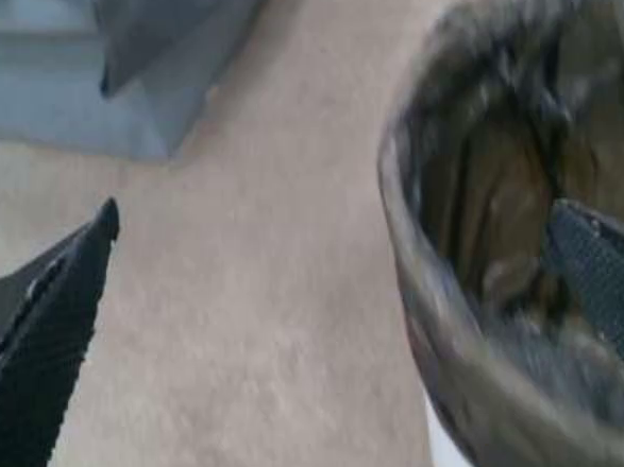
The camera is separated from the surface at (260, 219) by 653 mm.
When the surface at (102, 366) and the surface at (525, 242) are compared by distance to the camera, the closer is the surface at (525, 242).
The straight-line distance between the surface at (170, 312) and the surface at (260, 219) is 141 mm.
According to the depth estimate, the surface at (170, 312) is 598 mm from the camera.
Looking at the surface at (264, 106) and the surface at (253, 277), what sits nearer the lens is the surface at (253, 277).
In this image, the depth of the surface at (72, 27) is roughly 583 mm.
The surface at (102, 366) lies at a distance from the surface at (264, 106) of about 364 mm.
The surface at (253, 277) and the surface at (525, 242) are 294 mm apart.
